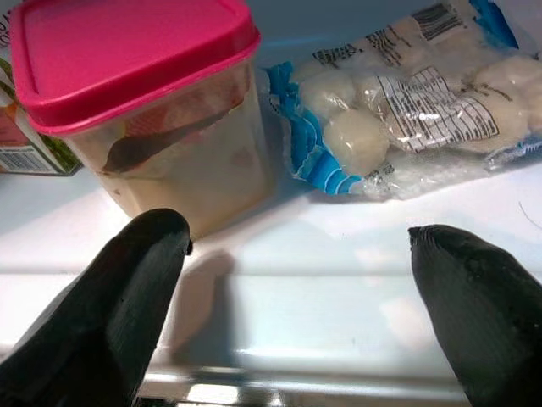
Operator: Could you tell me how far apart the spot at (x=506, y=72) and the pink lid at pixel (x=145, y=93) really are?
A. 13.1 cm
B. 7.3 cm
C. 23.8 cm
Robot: A. 13.1 cm
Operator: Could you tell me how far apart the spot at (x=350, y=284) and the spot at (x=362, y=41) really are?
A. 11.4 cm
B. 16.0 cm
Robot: A. 11.4 cm
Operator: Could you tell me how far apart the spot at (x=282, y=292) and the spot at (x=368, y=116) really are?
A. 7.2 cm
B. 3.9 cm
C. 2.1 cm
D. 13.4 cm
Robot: A. 7.2 cm
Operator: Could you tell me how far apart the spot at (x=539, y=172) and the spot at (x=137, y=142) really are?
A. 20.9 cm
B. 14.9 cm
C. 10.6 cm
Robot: B. 14.9 cm
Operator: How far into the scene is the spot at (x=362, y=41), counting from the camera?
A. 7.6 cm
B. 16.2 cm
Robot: B. 16.2 cm
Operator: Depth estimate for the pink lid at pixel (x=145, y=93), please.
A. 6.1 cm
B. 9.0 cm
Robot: B. 9.0 cm
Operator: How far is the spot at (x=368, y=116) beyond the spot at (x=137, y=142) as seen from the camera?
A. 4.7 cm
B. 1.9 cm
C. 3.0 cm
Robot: C. 3.0 cm
